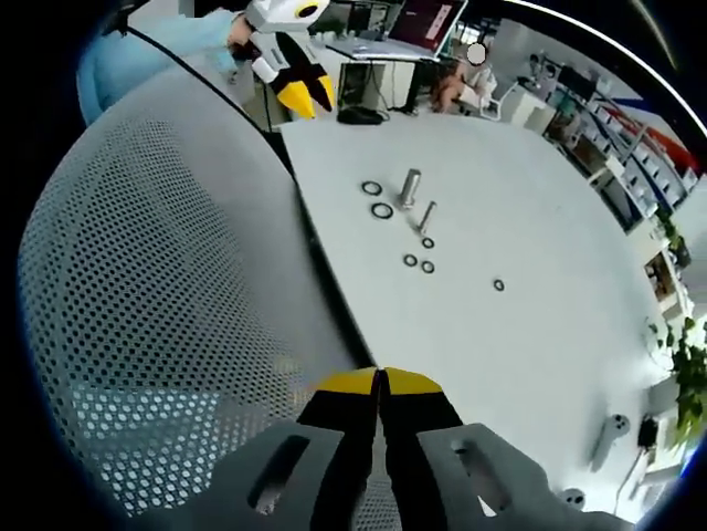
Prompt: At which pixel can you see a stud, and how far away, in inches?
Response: 426,217, 12.1 inches

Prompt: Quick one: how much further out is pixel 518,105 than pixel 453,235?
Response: Approx. 78.4 inches

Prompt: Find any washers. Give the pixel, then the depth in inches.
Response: 382,211, 13.5 inches

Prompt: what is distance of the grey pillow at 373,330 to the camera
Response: Not in view

